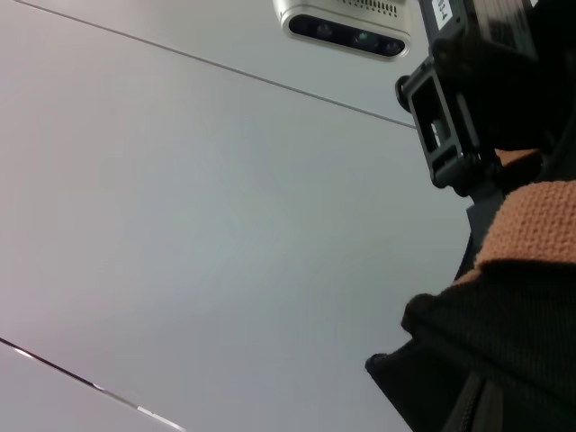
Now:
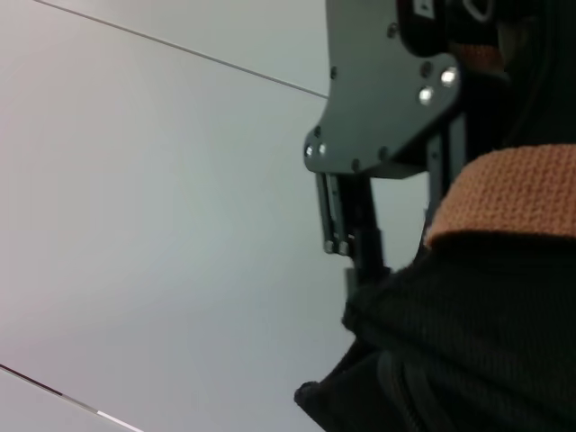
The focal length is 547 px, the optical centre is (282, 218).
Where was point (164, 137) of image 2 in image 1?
[209, 150]
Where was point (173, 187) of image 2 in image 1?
[218, 198]
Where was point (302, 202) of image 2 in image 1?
[342, 212]
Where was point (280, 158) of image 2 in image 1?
[320, 170]
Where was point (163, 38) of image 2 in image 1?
[208, 56]
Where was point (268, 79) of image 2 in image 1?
[308, 93]
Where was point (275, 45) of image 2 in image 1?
[315, 60]
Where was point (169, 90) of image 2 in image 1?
[214, 105]
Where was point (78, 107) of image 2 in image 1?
[130, 123]
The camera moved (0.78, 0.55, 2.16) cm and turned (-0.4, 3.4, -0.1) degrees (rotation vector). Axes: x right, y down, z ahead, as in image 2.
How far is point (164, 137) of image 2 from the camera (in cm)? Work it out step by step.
Same point in image 1: (209, 150)
Lens distortion: small
Corrected for the turn = (209, 150) rotated by (0.4, -3.4, 0.1) degrees = (176, 145)
Disparity in x = 176 - 164 = 12 px
Pixels from centre = 176 - 282 = -106 px
Depth = (focal length * move right - pixels from centre * move ahead) / disparity = (547 * 0.78 - (-106) * 2.16) / 12 = (426.66 - (-228.96)) / 12 = 655.62 / 12 = 54.6 cm
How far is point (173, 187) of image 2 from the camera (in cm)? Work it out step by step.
Same point in image 1: (218, 198)
Lens distortion: small
Corrected for the turn = (218, 198) rotated by (0.4, -3.4, 0.1) degrees = (185, 194)
Disparity in x = 185 - 173 = 12 px
Pixels from centre = 185 - 282 = -97 px
Depth = (focal length * move right - pixels from centre * move ahead) / disparity = (547 * 0.78 - (-97) * 2.16) / 12 = (426.66 - (-209.52)) / 12 = 636.18 / 12 = 53.0 cm
